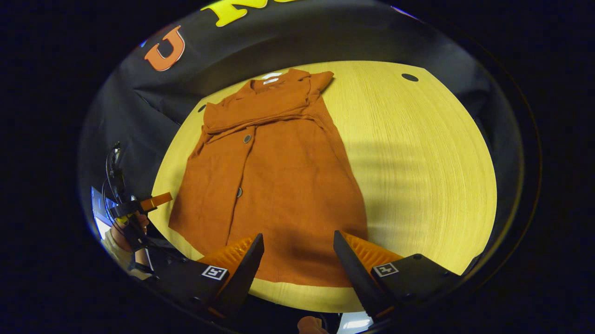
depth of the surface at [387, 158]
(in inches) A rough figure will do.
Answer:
The camera is separated from the surface at [387, 158] by 8 inches.
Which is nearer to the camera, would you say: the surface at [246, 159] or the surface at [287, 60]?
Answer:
Of the surface at [246, 159] and the surface at [287, 60], the camera is closer to the surface at [246, 159].
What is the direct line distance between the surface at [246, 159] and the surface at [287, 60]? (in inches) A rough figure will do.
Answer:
distance from the surface at [246, 159] to the surface at [287, 60] is roughly 19 inches
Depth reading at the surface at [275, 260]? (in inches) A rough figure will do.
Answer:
Along the camera's viewing axis, the surface at [275, 260] is 7 inches out.
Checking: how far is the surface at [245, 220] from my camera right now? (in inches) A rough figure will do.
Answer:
The surface at [245, 220] is at a depth of 9 inches.
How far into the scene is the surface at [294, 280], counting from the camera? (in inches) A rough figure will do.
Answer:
Seen from the camera, the surface at [294, 280] lies at a depth of 6 inches.
